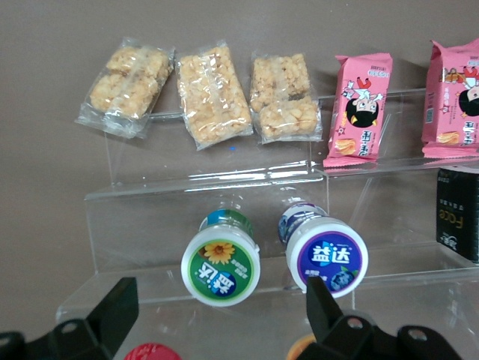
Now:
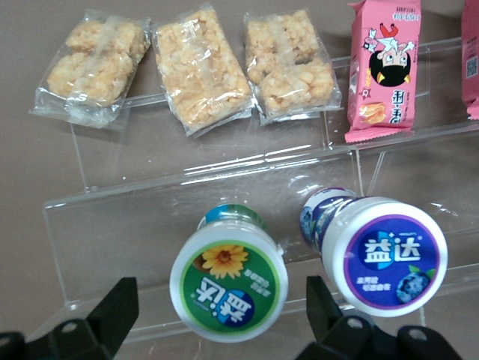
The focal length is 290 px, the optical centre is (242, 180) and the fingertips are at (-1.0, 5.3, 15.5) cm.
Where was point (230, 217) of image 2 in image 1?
[225, 221]
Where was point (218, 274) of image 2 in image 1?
[214, 261]
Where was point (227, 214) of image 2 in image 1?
[224, 219]
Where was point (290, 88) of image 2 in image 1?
[282, 120]
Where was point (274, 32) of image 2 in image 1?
[274, 72]
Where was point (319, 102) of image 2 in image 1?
[305, 132]
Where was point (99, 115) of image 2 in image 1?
[129, 128]
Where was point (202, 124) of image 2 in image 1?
[210, 142]
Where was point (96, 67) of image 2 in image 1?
[130, 89]
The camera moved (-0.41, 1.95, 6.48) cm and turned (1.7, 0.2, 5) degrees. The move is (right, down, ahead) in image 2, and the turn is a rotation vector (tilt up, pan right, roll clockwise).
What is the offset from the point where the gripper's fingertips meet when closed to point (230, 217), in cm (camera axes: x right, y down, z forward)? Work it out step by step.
Match in image 1: (225, 221)
Lens distortion: small
Corrected for the turn = (225, 221) rotated by (-1.7, -0.2, -5) degrees = (228, 231)
Disparity in y = 231 − 217 = 14 px
Pixels from centre = 231 − 180 = 51 px
Depth = (focal length × move down − pixels from centre × move ahead) ÷ disparity = (290 × 1.95 − 51 × 6.48) ÷ 14 = (565.5 − 330.48) ÷ 14 = 235.02 ÷ 14 = 16.8 cm
Right of the camera = (x − centre x) × depth ÷ focal length = (230 − 242) × 16.8 ÷ 290 = -0.7 cm
Down from the camera = (y − centre y) × depth ÷ focal length = (217 − 180) × 16.8 ÷ 290 = 2.1 cm
From the fingertips = (right, down, depth) − fingertips = (-0.7, 2.1, 16.8) − (-1.0, 5.3, 15.5) = (0.3, -3.2, 1.3) cm
Between the fingers? no
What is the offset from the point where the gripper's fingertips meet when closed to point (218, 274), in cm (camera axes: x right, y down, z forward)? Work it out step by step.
Match in image 1: (214, 261)
Lens distortion: small
Corrected for the turn = (214, 261) rotated by (-1.7, -0.2, -5) degrees = (220, 273)
Disparity in x = 220 − 218 = 2 px, too small to triangulate
Depth ≈ 13.0 cm
Right of the camera = (x − centre x) × depth ÷ focal length = (218 − 242) × 13.0 ÷ 290 = -1.1 cm
Down from the camera = (y − centre y) × depth ÷ focal length = (274 − 180) × 13.0 ÷ 290 = 4.2 cm
From the fingertips = (right, down, depth) − fingertips = (-1.1, 4.2, 13.0) − (-1.0, 5.3, 15.5) = (-0.1, -1.1, -2.5) cm
Between the fingers? maybe
